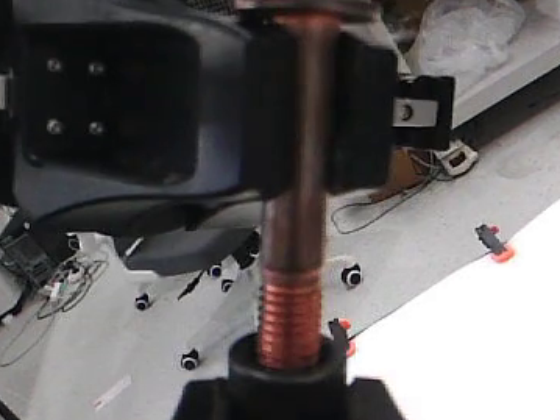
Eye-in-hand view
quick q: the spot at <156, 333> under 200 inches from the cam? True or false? True.
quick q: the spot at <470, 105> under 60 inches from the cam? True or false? False.
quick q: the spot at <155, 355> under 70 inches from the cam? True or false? False.
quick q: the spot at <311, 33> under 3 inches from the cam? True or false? False.
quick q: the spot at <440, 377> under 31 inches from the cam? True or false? True.
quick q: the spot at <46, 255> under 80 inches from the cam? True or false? False.
